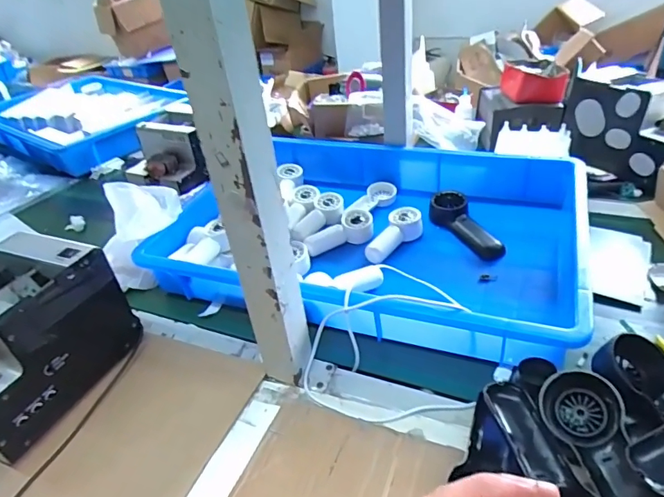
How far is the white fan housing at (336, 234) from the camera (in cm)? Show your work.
Endpoints: (303, 241), (373, 222)
Actual size ≈ 10.9 cm
Size in pixels = √((373 - 303)² + (241 - 222)²) = 73 px
Focal length ≈ 460 px
Distance = focal length × actual size / size in pixels = 460 × 10.9 / 73 = 68.7 cm
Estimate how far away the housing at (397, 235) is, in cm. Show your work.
Endpoints: (364, 252), (421, 214)
Actual size ≈ 10.0 cm
Size in pixels = √((421 - 364)² + (252 - 214)²) = 69 px
Distance = focal length × actual size / size in pixels = 460 × 10.0 / 69 = 66.7 cm
